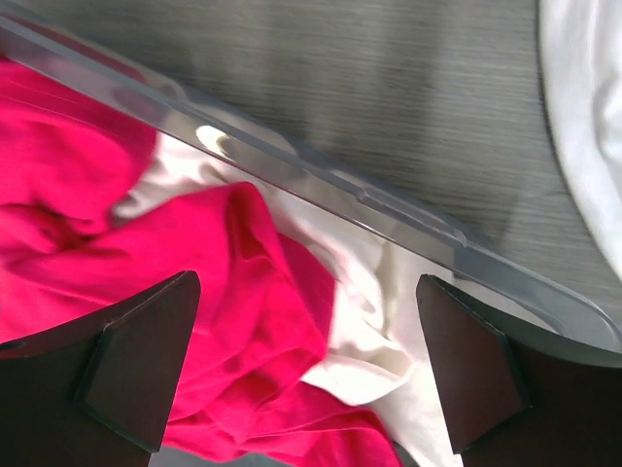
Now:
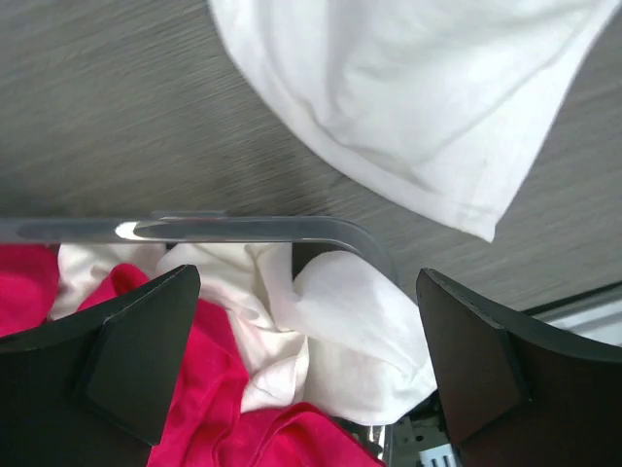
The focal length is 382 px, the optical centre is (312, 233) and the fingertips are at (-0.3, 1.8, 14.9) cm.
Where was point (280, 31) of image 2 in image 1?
out of view
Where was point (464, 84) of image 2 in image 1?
out of view
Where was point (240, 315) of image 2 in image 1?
[351, 297]
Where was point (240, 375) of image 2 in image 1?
[317, 352]
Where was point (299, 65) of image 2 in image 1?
out of view
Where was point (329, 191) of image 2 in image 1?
[531, 195]
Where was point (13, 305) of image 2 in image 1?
[92, 169]
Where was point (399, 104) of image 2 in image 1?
out of view
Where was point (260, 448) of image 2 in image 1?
[303, 428]
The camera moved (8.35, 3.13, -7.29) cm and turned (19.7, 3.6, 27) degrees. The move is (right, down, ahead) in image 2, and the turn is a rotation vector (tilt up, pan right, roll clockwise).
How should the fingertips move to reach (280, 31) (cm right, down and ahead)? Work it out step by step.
Match in image 1: out of view, so can't triangulate
Depth by eye ≈ 23.7 cm
Right of the camera = (x − centre x) × depth ÷ focal length = (280 − 312) × 23.7 ÷ 382 = -2.0 cm
Down from the camera = (y − centre y) × depth ÷ focal length = (31 − 233) × 23.7 ÷ 382 = -12.5 cm
From the fingertips = (right, down, depth) − fingertips = (-2.0, -12.5, 23.7) − (-0.3, 1.8, 14.9) = (-1.7, -14.3, 8.8) cm
Is that point where the fingertips would close? no
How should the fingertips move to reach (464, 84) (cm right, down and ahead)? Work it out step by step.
Match in image 1: out of view, so can't triangulate
Depth by eye ≈ 23.9 cm
Right of the camera = (x − centre x) × depth ÷ focal length = (464 − 312) × 23.9 ÷ 382 = 9.5 cm
Down from the camera = (y − centre y) × depth ÷ focal length = (84 − 233) × 23.9 ÷ 382 = -9.3 cm
From the fingertips = (right, down, depth) − fingertips = (9.5, -9.3, 23.9) − (-0.3, 1.8, 14.9) = (9.8, -11.1, 9.0) cm
Is that point where the fingertips would close? no
